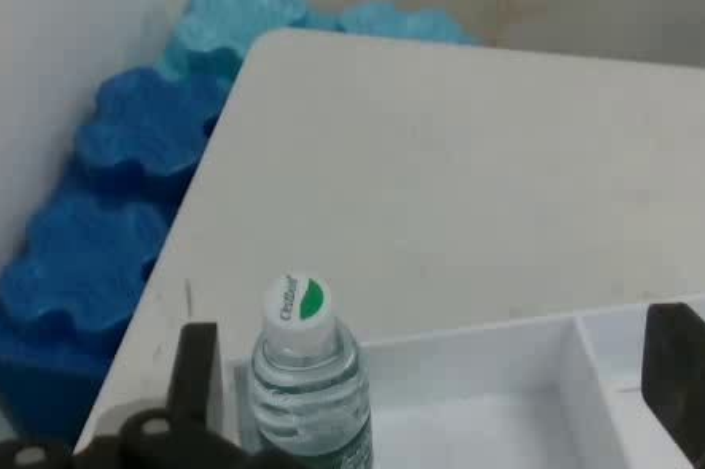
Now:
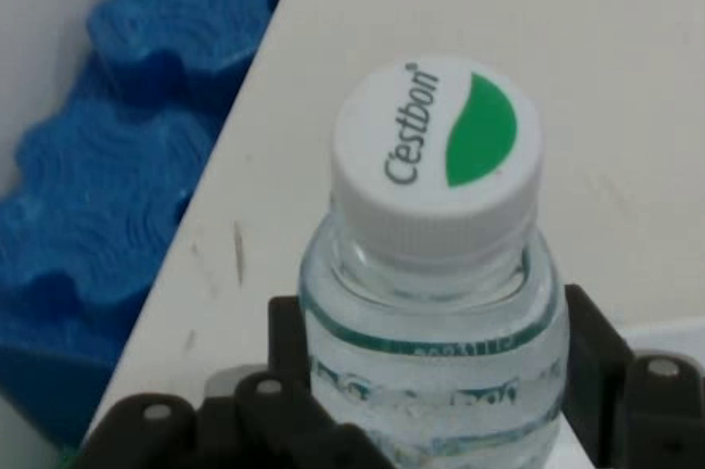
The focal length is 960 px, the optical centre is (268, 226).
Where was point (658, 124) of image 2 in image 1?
[446, 225]
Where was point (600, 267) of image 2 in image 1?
[408, 310]
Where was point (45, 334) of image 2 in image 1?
[45, 354]
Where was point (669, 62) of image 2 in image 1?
[455, 186]
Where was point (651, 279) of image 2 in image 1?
[436, 317]
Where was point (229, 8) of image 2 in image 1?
[176, 132]
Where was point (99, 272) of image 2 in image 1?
[89, 311]
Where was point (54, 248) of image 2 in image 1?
[57, 294]
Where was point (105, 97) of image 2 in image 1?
[84, 189]
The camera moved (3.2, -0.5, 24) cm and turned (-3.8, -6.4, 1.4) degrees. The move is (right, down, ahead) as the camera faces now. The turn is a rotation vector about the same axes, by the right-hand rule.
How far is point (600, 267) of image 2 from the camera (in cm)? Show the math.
In image 1: (408, 310)
Lens distortion: small
Corrected for the turn = (408, 310) rotated by (3.8, 6.4, -1.4) degrees = (520, 242)
Disparity in x = 520 − 600 = -80 px
Pixels from centre = 520 − 268 = 252 px
Depth = (focal length × move right − pixels from centre × move ahead) ÷ disparity = (960 × 3.2 − 252 × 24) ÷ (-80) = (3072 − 6048) ÷ (-80) = -2976 ÷ (-80) = 37.2 cm
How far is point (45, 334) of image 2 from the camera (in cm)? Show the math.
In image 1: (45, 354)
Lens distortion: small
Corrected for the turn = (45, 354) rotated by (3.8, 6.4, -1.4) degrees = (159, 292)
Disparity in x = 159 − 45 = 114 px
Pixels from centre = 159 − 268 = -109 px
Depth = (focal length × move right − pixels from centre × move ahead) ÷ disparity = (960 × 3.2 − (-109) × 24) ÷ 114 = (3072 − (-2616)) ÷ 114 = 5688 ÷ 114 = 49.9 cm
